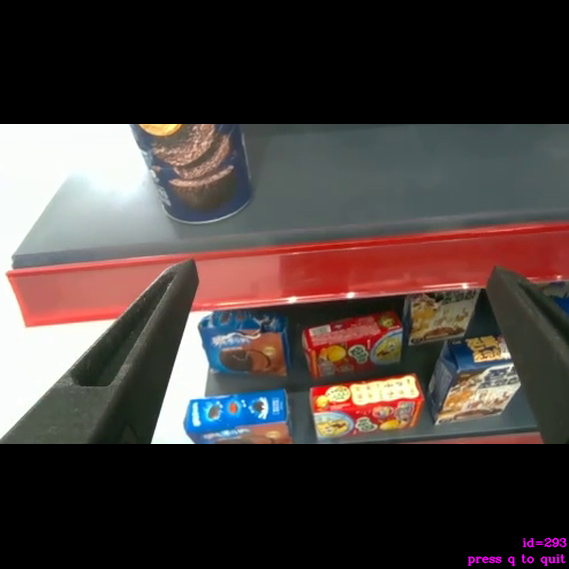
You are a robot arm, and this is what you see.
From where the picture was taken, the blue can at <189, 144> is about 21 centimetres away.
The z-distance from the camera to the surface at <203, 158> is 22 centimetres.
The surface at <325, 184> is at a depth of 27 centimetres.
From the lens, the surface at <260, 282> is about 24 centimetres away.
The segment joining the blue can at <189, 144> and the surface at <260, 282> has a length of 9 centimetres.
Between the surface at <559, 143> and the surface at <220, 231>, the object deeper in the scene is the surface at <559, 143>.
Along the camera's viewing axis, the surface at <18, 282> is 24 centimetres out.
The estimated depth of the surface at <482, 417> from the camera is 51 centimetres.
